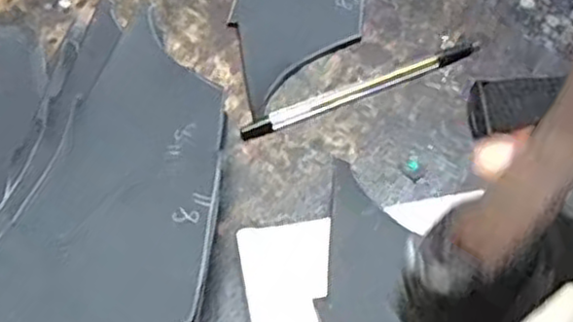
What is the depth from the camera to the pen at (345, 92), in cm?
39.8
